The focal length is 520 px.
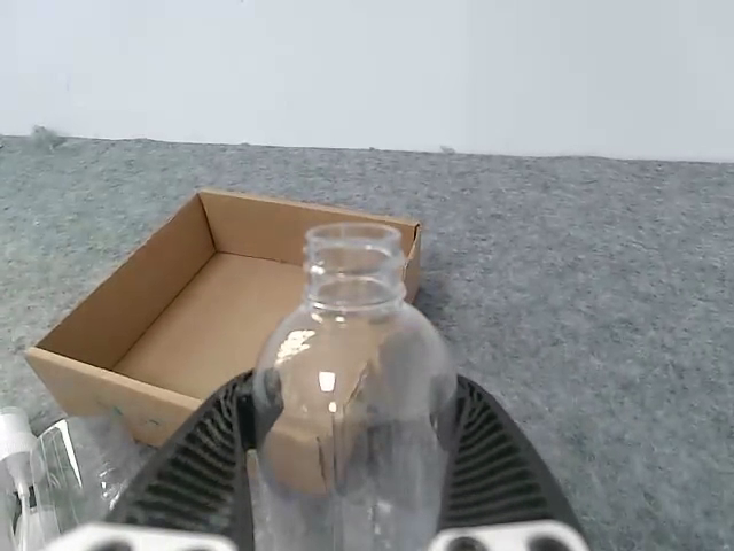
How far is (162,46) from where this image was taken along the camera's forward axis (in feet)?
1.48

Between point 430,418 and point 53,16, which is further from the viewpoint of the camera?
point 53,16

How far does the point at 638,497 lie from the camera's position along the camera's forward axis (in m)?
0.23

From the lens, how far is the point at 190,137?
1.667 ft

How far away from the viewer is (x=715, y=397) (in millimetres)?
264

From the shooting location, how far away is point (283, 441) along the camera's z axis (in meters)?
0.10

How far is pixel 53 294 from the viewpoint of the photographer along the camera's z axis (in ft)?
1.17

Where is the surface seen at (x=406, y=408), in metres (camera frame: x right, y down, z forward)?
(0.006, 0.027, 0.105)

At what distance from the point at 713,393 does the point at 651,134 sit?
24.1cm

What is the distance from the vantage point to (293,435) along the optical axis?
0.10 m

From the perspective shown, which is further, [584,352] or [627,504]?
[584,352]

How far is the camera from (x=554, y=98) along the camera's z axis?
1.371ft

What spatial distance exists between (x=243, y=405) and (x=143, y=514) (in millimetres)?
33

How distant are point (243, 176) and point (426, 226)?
17.7 centimetres

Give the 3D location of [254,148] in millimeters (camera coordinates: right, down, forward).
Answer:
(-117, -121, 491)

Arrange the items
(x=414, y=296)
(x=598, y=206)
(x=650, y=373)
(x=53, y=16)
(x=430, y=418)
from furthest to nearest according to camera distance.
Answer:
(x=53, y=16)
(x=598, y=206)
(x=414, y=296)
(x=650, y=373)
(x=430, y=418)

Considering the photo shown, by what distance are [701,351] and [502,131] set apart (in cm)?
24.1

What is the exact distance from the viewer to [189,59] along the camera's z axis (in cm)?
45.5

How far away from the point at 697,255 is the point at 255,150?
371 millimetres

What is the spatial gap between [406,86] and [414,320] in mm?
362

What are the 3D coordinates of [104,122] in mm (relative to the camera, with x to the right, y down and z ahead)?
(-272, -154, 518)

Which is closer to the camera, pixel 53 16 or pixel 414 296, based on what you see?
pixel 414 296

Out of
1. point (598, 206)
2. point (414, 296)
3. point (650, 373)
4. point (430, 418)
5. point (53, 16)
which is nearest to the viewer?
point (430, 418)
